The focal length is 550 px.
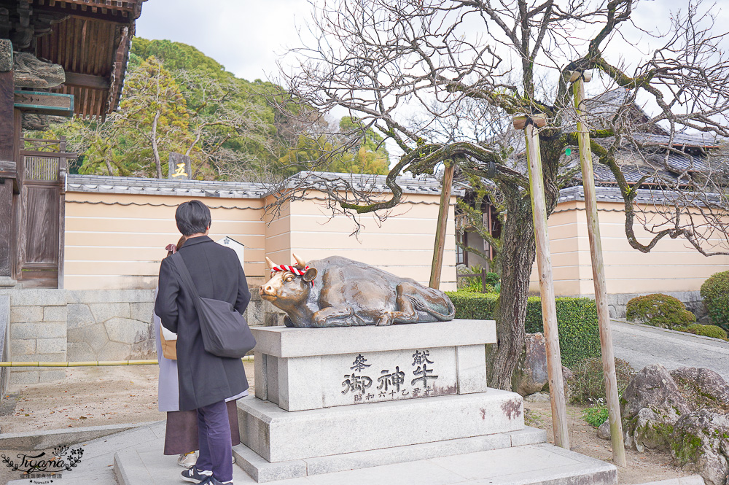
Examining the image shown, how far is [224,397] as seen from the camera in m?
3.42

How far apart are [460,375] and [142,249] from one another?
8.41 metres

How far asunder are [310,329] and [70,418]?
13.3ft

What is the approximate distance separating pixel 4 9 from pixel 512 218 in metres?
7.03

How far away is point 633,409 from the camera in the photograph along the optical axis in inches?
228

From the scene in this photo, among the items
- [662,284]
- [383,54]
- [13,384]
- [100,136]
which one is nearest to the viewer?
[383,54]

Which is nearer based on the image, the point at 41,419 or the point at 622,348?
the point at 41,419

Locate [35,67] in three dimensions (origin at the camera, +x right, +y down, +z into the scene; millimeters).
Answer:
(-4616, -2454, 7652)

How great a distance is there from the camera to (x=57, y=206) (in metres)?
9.25

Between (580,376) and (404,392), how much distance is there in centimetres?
404

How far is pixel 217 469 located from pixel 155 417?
3604 mm

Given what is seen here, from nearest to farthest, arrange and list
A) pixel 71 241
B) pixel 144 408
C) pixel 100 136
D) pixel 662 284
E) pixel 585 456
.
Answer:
1. pixel 585 456
2. pixel 144 408
3. pixel 71 241
4. pixel 662 284
5. pixel 100 136

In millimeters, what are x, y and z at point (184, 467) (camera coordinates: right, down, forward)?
(-1350, 1685, 4082)

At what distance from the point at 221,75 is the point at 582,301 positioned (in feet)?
71.0

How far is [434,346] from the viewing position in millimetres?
4703

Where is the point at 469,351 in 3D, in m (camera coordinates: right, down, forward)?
(0.93, 0.97, 4.85)

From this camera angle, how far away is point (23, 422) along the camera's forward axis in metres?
6.27

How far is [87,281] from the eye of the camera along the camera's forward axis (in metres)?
10.8

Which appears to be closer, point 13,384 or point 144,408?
point 144,408

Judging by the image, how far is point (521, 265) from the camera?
6.46 m

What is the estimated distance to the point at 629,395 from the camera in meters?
5.95

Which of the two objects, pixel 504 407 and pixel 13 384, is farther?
pixel 13 384

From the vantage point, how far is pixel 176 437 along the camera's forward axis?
13.0 feet
